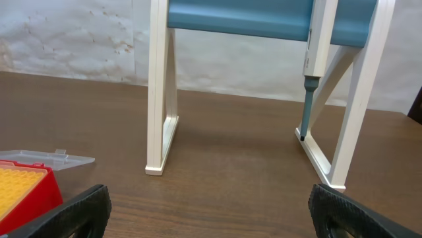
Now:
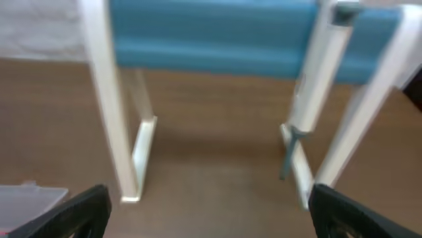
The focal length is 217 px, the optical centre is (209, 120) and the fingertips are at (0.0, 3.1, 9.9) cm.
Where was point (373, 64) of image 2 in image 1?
[366, 29]
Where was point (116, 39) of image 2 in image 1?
[170, 5]
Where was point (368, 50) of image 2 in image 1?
[360, 15]
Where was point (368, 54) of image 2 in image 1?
[361, 19]
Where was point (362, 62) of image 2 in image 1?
[357, 27]
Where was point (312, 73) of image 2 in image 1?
[317, 23]
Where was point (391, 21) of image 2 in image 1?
out of view
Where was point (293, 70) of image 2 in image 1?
[303, 32]
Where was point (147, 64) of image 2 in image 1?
[190, 25]
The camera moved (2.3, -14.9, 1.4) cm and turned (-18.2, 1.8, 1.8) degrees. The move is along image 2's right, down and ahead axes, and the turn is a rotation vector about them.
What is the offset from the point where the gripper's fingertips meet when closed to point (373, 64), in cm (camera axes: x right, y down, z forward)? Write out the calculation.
In image 1: (366, 29)
Lens distortion: small
Without the rotation = (366, 29) rotated by (18.2, -1.8, -1.8) degrees = (384, -71)
Parallax in y = -71 - 64 = -135 px
Pixels from centre = -71 - 120 = -191 px
Depth = (focal length * move down - pixels from centre * move ahead) / parallax = (217 * (-14.9) - (-191) * 1.4) / (-135) = (-3233.3 - (-267.4)) / (-135) = -2965.9 / (-135) = 22.0 cm
Right of the camera: about 16.8 cm
Down from the camera: about -5.7 cm
Offset = (right, down, depth) - fingertips = (16.8, -5.7, 22.0) - (0.0, 3.1, 9.9) = (16.8, -8.8, 12.1) cm
Is that point where the fingertips would close? no
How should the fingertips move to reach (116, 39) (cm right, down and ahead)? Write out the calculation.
In image 1: (170, 5)
Lens distortion: small
Without the rotation = (170, 5) rotated by (18.2, -1.8, -1.8) degrees = (145, -105)
Parallax in y = -105 - 39 = -144 px
Pixels from centre = -105 - 120 = -225 px
Depth = (focal length * move down - pixels from centre * move ahead) / parallax = (217 * (-14.9) - (-225) * 1.4) / (-144) = (-3233.3 - (-315)) / (-144) = -2918.3 / (-144) = 20.3 cm
Right of the camera = (x - centre x) * depth / focal length = (116 - 209) * 20.3 / 217 = -8.7 cm
Down from the camera = (y - centre y) * depth / focal length = (39 - 120) * 20.3 / 217 = -7.6 cm
Offset = (right, down, depth) - fingertips = (-8.7, -7.6, 20.3) - (0.0, 3.1, 9.9) = (-8.7, -10.7, 10.4) cm
Is that point where the fingertips would close? no
